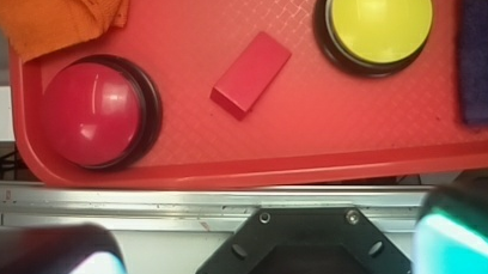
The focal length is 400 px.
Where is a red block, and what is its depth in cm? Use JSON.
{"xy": [250, 75], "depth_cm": 28.4}
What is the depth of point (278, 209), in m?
0.264
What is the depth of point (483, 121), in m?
0.293
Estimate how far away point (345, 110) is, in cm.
30.0
